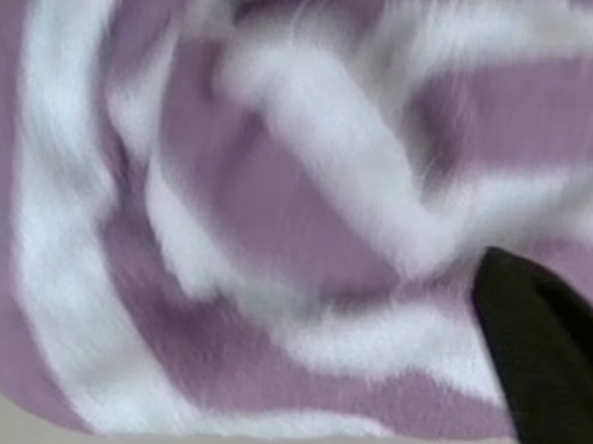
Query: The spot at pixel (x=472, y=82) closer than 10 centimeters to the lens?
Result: No.
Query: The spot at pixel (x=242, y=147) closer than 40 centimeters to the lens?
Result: Yes.
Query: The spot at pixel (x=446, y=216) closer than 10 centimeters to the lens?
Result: No.
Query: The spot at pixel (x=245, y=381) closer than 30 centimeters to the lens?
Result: Yes.
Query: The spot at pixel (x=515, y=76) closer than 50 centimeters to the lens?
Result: Yes.
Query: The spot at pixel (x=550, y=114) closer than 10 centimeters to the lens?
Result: No.
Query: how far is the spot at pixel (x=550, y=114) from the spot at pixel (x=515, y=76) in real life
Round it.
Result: 1 centimeter.
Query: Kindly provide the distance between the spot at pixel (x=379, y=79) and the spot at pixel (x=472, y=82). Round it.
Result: 2 centimeters.
